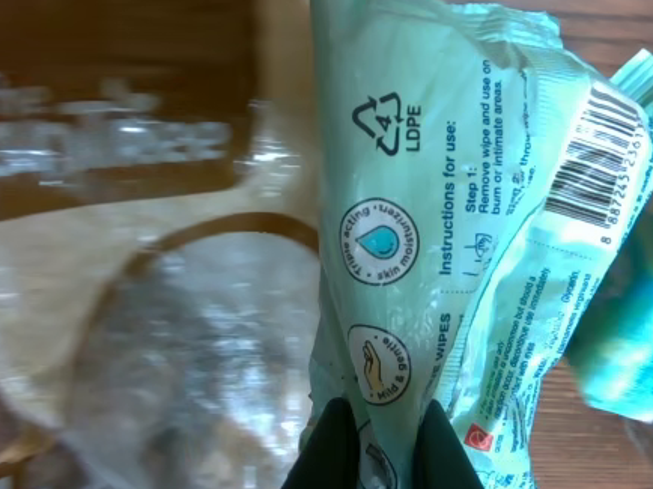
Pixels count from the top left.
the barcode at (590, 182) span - 0.9 in
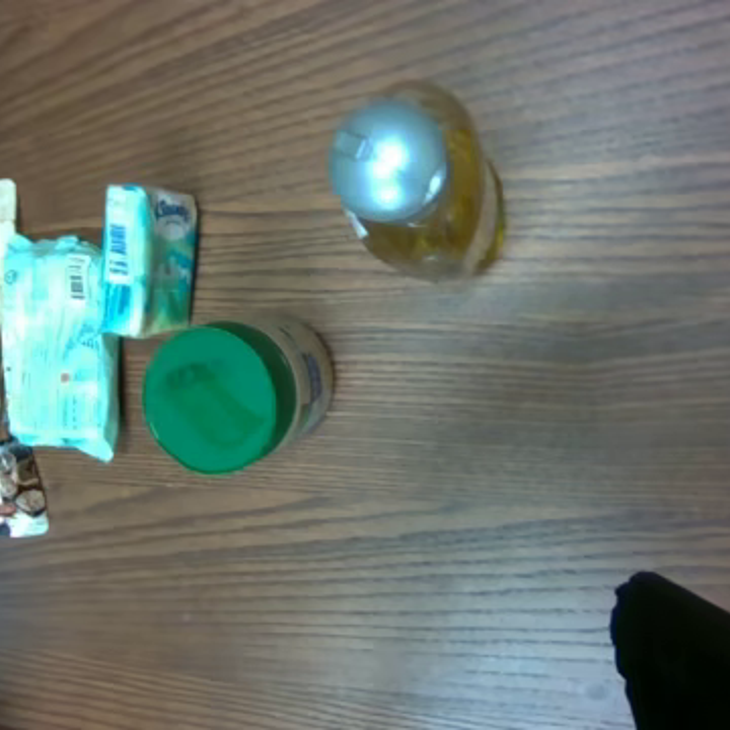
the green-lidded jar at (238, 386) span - 3.8 in
